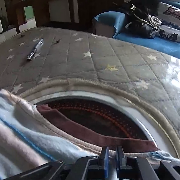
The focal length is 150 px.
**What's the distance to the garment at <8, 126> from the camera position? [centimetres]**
18.2cm

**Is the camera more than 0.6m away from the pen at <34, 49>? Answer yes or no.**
No

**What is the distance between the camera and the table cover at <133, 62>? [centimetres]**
31.4cm

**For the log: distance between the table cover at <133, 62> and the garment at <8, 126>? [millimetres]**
260mm

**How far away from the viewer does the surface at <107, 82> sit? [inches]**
10.5in

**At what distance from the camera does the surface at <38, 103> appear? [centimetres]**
24.1cm

